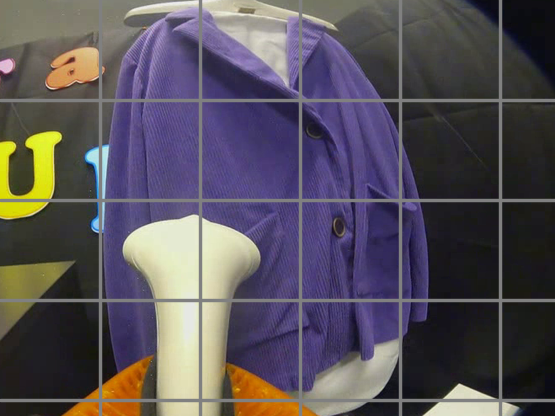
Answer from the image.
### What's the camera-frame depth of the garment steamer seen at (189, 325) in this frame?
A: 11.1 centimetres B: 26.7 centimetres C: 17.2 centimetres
A

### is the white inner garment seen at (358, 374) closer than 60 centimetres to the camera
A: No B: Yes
B

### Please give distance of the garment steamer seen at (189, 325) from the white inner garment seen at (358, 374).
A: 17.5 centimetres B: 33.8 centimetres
B

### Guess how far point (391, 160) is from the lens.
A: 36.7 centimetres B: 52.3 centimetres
A

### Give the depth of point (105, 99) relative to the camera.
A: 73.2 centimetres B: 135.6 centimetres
A

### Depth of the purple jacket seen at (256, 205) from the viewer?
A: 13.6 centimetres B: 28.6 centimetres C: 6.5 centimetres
B

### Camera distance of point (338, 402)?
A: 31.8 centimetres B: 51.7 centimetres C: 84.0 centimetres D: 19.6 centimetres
A

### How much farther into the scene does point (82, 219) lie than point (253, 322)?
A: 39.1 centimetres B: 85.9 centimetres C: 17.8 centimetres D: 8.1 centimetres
A

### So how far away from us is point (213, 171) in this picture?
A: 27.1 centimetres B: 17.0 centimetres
A

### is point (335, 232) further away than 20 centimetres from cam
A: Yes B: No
A

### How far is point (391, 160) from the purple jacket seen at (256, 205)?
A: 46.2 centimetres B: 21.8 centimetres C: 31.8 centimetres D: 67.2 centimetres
B

